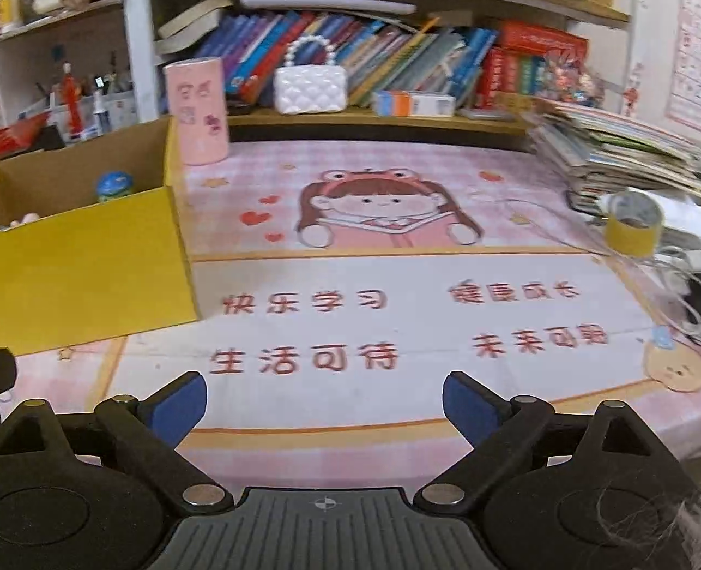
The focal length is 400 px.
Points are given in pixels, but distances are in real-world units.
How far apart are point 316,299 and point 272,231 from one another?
121 millimetres

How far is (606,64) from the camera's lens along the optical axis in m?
0.668

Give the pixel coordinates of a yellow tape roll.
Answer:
[632, 224]

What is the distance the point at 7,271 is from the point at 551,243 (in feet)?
1.740

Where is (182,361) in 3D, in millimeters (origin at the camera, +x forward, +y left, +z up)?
(276, 121, -56)

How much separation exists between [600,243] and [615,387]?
0.243m

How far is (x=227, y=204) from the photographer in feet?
1.553

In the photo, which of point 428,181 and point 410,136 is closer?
point 428,181

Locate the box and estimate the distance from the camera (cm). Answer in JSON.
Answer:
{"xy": [59, 271], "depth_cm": 23.3}

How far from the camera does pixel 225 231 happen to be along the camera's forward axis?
0.420m

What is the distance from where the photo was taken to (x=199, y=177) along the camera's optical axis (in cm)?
53.8

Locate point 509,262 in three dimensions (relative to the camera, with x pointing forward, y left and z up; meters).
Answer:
(0.396, -0.163, 0.022)

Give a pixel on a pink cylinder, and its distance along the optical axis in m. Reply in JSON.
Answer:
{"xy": [196, 111], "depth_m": 0.524}

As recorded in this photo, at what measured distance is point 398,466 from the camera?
0.223 m

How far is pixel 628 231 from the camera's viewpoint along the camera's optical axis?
398 millimetres

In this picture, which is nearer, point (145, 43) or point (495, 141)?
point (145, 43)

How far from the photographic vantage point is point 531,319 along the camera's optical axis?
0.329 meters

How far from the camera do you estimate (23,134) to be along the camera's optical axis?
0.579 meters

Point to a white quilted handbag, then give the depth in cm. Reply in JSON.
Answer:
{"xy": [310, 88], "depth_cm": 64.0}

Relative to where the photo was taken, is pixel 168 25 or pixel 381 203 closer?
pixel 381 203

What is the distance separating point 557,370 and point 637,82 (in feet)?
2.351
